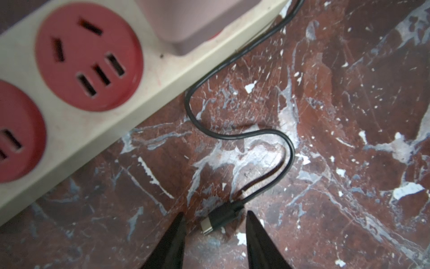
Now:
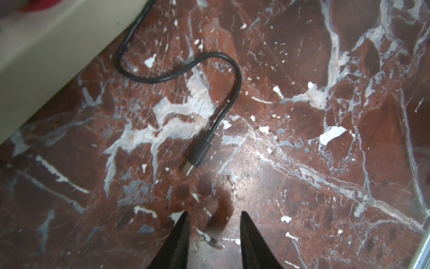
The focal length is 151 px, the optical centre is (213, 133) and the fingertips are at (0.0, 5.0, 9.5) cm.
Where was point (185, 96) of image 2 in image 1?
[274, 126]
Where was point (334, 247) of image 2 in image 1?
out of view
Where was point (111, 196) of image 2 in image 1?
[191, 206]
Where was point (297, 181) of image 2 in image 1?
[360, 229]
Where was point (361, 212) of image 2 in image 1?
out of view
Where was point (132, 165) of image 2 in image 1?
[214, 182]
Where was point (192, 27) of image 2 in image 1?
[295, 59]
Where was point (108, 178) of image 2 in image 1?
[191, 188]
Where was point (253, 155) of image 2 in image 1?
[324, 195]
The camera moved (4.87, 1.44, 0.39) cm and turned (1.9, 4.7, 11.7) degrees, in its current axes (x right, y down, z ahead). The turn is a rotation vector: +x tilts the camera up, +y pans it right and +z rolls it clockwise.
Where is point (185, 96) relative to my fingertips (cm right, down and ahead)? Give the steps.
Same point in image 1: (274, 126)
Lens distortion: small
Corrected for the turn = (274, 126) rotated by (-1.9, -4.7, -11.7) degrees = (258, 120)
Disparity in x = 258 - 185 = 73 px
Pixels from centre = 258 - 213 = 45 px
Depth = (focal length * move right - pixels from centre * move ahead) / disparity = (151 * 4.87 - 45 * 0.39) / 73 = (735.37 - 17.55) / 73 = 717.82 / 73 = 9.8 cm
Right of the camera ~ -1.8 cm
Down from the camera ~ -2.2 cm
Offset = (right, down, depth) - fingertips = (-1.8, -2.2, 9.8) - (0.0, 5.0, 9.5) = (-1.8, -7.2, 0.3) cm
Between the fingers? no
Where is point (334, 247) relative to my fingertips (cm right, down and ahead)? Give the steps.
Same point in image 1: out of view, so can't triangulate
Depth ~ 12.8 cm
Right of the camera ~ 10.3 cm
Down from the camera ~ 9.0 cm
Offset = (right, down, depth) - fingertips = (10.3, 9.0, 12.8) - (0.0, 5.0, 9.5) = (10.3, 4.0, 3.3) cm
Between the fingers? no
